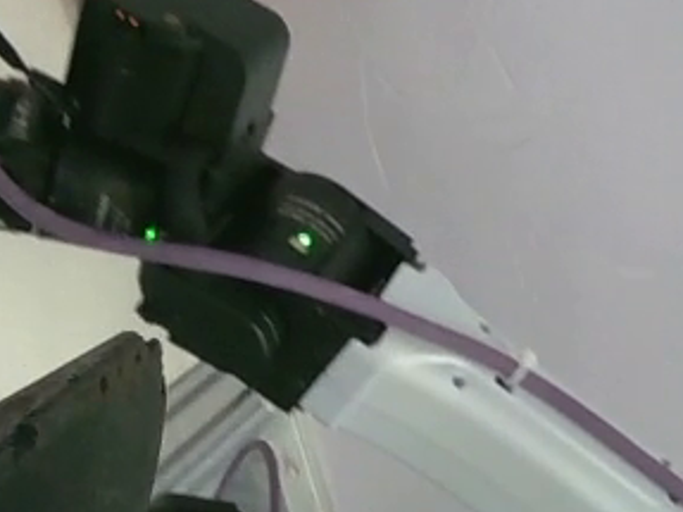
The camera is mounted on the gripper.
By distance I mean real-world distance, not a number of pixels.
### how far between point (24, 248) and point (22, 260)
about 0.7 centimeters

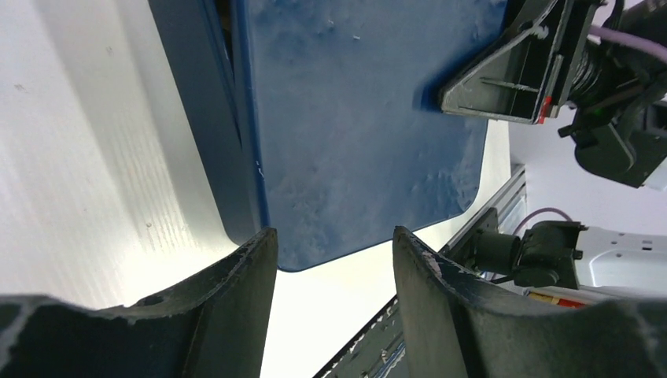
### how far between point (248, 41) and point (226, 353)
about 12.8 centimeters

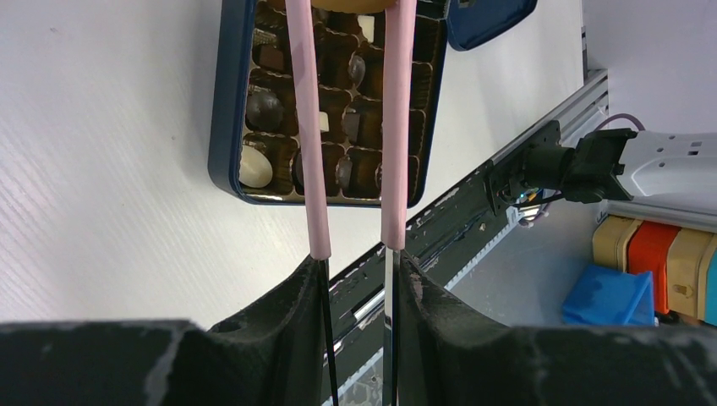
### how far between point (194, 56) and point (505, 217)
about 46.1 centimeters

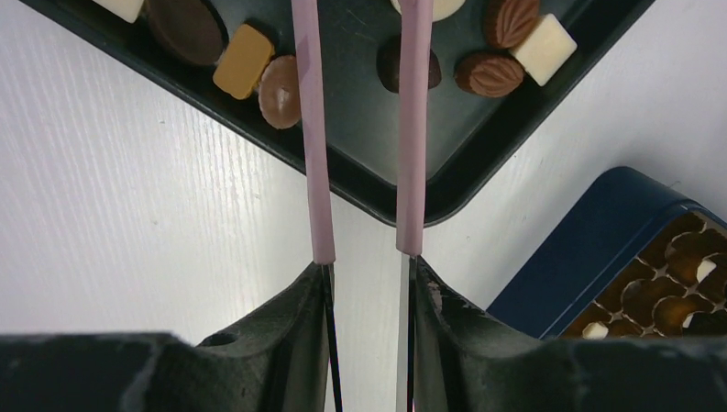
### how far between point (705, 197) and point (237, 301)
about 36.8 centimeters

